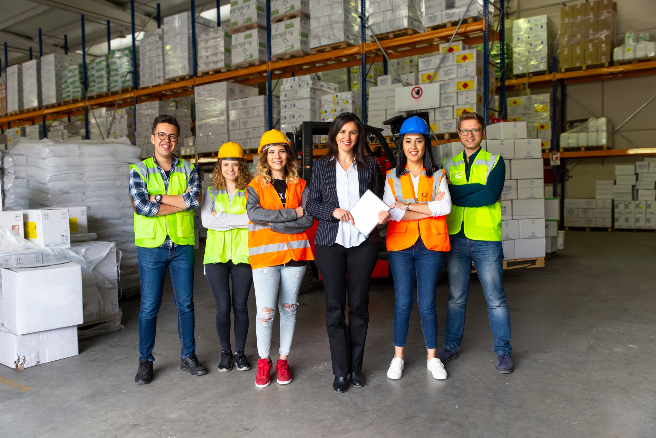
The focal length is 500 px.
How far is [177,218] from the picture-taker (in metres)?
3.32

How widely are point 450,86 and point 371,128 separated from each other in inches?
98.1

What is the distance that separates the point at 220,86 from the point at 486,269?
7.91 metres

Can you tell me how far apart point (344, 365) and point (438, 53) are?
21.6 ft

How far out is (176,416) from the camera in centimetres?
287

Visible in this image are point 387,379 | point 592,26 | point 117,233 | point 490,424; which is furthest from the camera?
point 592,26

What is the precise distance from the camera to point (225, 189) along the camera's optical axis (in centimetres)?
339

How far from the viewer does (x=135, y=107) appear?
38.8 feet

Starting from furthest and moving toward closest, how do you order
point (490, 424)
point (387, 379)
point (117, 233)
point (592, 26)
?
1. point (592, 26)
2. point (117, 233)
3. point (387, 379)
4. point (490, 424)

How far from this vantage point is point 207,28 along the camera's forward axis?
10.8 meters

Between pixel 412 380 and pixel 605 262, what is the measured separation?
6034 millimetres

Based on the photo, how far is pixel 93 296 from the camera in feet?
15.0

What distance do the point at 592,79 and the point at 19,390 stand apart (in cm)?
1366

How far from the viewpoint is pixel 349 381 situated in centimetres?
328

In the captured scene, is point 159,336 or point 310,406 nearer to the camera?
point 310,406

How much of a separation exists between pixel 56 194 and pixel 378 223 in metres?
4.46

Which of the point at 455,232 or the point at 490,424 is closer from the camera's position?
the point at 490,424

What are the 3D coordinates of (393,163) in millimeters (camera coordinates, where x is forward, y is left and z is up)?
(5664, -743, 630)

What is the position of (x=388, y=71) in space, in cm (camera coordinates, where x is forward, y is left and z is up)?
(1021, -125, 301)

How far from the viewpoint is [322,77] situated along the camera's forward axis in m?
12.3

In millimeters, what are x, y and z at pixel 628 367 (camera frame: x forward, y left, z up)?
(3508, -2111, -1044)

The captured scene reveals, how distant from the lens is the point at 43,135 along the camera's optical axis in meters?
14.2

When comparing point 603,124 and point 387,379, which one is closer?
point 387,379
